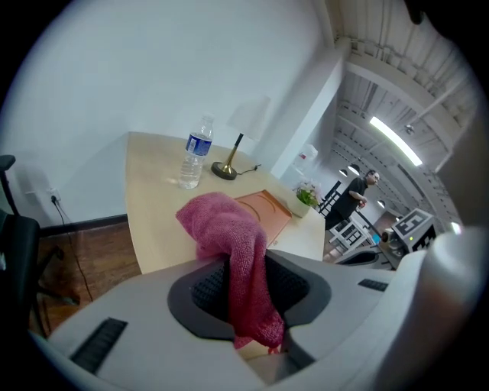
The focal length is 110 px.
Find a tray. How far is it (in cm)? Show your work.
Location: (263, 208)
Edges: (253, 193), (281, 231)
Size in the image = √((281 - 253)² + (231 - 193)²) = 47 px
Actual size ≈ 14.4 cm
Depth = focal length · actual size / size in the image = 110 · 14.4 / 47 = 33.7 cm
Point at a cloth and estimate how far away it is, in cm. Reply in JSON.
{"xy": [233, 253], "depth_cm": 9.0}
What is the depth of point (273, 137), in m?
1.298
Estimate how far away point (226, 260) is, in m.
0.087
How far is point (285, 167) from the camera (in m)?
1.696
